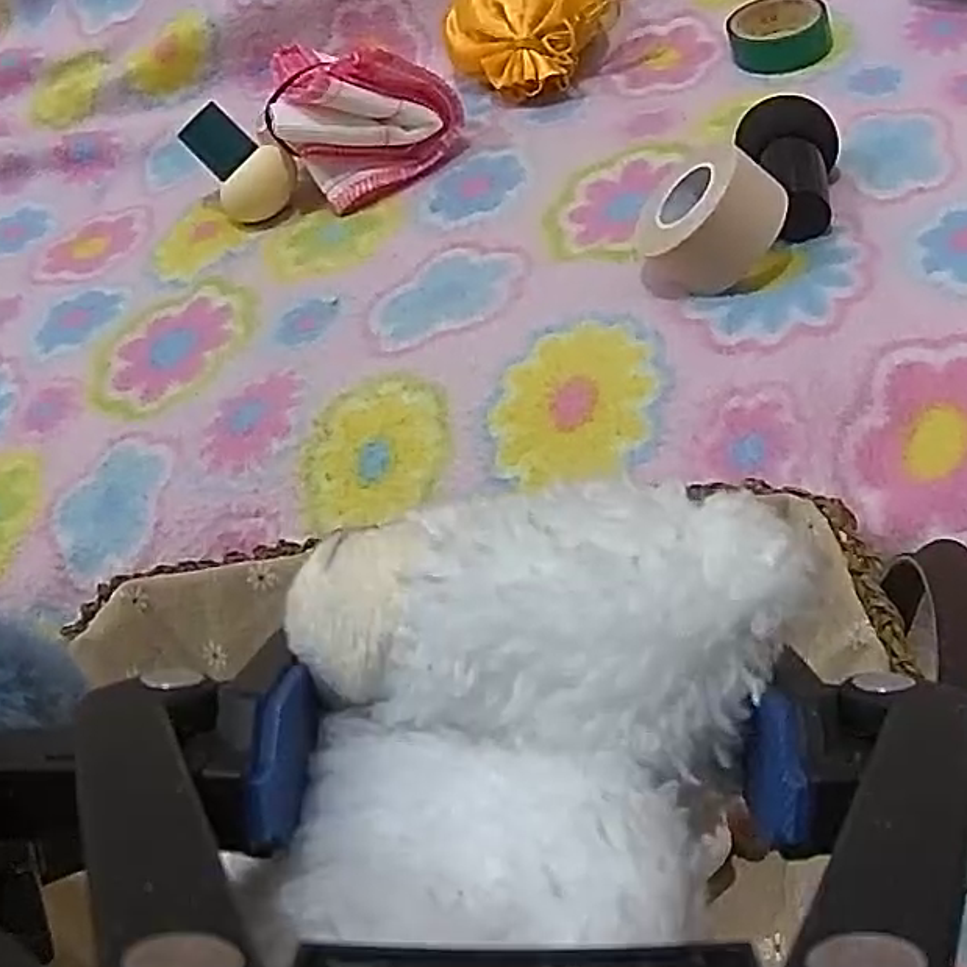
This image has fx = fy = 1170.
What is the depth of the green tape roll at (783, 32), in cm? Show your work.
Physical size ≈ 4.7 cm
Edges: (728, 42), (830, 25)
Size in the image = √((830 - 728)² + (42 - 25)²) = 103 px
Depth = focal length × physical size / size in the image = 1170 × 4.7 / 103 = 53.4 cm
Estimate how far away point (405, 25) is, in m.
0.60
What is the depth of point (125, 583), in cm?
35.2
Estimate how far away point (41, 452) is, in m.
0.41
